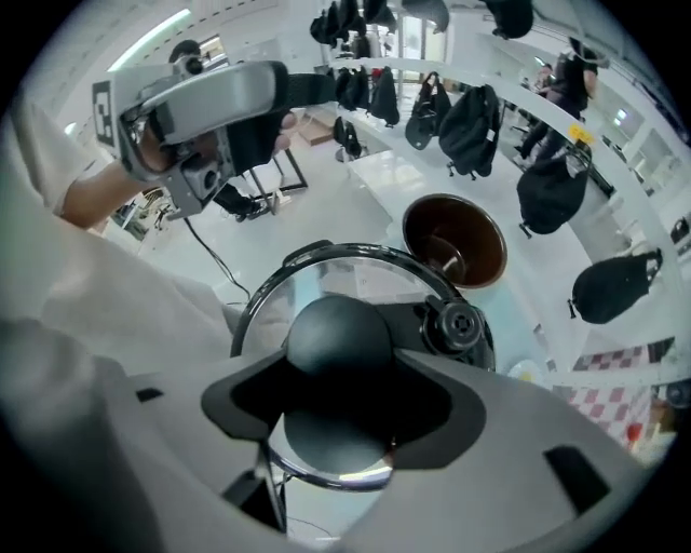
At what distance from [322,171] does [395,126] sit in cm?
125.8

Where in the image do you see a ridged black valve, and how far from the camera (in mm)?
(459,323), 103 mm

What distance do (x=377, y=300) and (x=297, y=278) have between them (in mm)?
77

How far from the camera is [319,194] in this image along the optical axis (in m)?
1.528

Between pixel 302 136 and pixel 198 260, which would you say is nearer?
pixel 198 260

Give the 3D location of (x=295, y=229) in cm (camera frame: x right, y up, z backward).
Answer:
(-42.4, 36.9, -138.1)

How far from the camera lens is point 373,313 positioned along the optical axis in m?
0.100

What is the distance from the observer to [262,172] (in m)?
1.792

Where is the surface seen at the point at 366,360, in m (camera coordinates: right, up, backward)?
(0.014, -0.053, -0.090)

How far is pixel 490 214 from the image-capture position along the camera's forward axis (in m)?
0.436

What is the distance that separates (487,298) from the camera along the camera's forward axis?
32.4 cm

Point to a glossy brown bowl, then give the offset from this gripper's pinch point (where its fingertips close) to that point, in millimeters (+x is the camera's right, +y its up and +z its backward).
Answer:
[454, 241], offset (288, 130, -260)

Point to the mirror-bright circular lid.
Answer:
(362, 275)

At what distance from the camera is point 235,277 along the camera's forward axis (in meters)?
1.284

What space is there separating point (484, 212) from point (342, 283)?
36.0cm

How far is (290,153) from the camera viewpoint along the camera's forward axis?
1.252 metres

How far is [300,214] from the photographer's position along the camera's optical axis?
1.448 meters

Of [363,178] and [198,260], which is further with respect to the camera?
[198,260]

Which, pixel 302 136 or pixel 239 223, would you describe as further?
pixel 302 136

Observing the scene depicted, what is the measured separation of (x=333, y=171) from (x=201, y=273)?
1807 mm
